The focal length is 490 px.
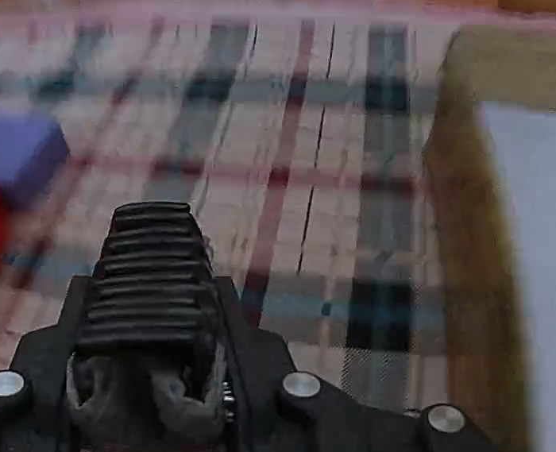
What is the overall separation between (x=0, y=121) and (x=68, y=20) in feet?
0.389

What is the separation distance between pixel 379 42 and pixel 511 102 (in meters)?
0.082

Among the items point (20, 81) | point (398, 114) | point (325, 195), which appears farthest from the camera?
point (20, 81)

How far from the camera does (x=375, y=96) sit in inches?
8.45

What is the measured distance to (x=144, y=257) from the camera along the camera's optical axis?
0.103m

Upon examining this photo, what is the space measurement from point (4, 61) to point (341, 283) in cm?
23.6

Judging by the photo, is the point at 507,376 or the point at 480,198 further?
the point at 480,198

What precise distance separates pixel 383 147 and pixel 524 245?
72mm

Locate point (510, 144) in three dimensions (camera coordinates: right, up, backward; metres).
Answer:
(0.094, 0.028, -0.178)

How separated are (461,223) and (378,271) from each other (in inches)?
1.45

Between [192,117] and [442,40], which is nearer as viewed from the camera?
[192,117]

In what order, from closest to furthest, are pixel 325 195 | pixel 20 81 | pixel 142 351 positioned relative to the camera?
pixel 142 351
pixel 325 195
pixel 20 81

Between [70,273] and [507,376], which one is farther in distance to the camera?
[70,273]

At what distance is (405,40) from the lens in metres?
0.238

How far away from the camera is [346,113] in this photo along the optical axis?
0.209 meters

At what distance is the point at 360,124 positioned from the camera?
8.08 inches

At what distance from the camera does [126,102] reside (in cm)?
21.9

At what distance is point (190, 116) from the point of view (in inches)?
8.31

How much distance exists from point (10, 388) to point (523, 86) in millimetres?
200

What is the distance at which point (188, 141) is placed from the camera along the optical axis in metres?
0.202

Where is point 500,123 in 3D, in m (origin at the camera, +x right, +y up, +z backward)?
(0.093, 0.037, -0.182)

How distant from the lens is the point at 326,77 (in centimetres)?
22.4

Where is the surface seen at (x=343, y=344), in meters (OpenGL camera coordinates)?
(0.021, -0.036, -0.147)
